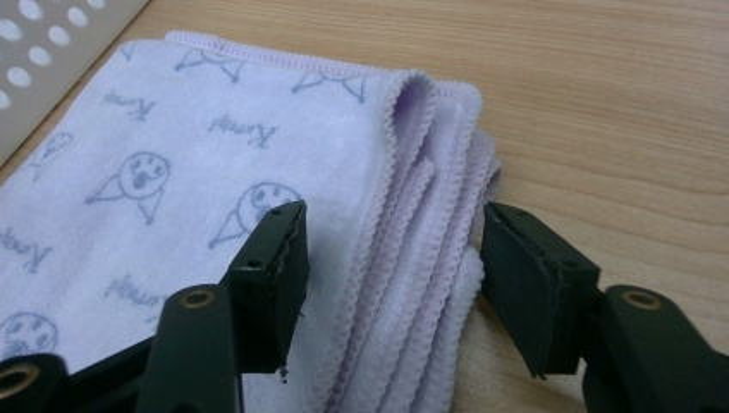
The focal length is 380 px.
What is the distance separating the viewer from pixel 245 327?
0.219 ft

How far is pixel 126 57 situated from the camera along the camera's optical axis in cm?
15.3

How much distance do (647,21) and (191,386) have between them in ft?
0.605

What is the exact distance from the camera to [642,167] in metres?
0.115

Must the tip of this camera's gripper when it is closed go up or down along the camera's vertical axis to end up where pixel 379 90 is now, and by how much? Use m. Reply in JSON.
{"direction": "up", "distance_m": 0.043}

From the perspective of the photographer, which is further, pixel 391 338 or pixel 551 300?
pixel 391 338

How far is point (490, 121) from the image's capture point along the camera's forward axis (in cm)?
13.6

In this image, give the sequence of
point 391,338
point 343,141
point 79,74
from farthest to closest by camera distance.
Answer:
point 79,74, point 343,141, point 391,338

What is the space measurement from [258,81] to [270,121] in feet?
0.067

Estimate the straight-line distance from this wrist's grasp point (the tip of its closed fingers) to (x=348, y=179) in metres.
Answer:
0.020

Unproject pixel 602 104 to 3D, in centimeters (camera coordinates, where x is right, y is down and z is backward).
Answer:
(8.3, -3.5, -12.9)

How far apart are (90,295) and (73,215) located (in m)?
0.032

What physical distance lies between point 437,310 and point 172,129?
0.110 metres

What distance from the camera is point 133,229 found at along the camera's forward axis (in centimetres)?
11.9

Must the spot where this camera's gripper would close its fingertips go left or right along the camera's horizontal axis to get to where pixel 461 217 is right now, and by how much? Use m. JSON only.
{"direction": "right", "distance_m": 0.017}

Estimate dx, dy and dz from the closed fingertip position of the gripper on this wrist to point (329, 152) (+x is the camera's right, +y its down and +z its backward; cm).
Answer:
(-1.9, -2.3, -0.2)

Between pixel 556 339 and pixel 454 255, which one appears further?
pixel 454 255

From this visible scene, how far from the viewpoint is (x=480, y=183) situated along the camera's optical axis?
0.343 ft

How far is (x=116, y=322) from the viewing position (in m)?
0.105

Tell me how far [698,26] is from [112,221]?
0.706ft

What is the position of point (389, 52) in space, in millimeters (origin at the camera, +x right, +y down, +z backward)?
(11, -68, -165)

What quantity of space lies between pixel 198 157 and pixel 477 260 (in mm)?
95

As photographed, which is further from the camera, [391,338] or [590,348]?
[391,338]

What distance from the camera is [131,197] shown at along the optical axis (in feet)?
0.410

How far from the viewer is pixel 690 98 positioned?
0.122 metres

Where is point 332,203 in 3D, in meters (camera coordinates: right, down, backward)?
(-0.009, -0.001, -0.106)

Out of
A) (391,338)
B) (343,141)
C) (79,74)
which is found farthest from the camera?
(79,74)
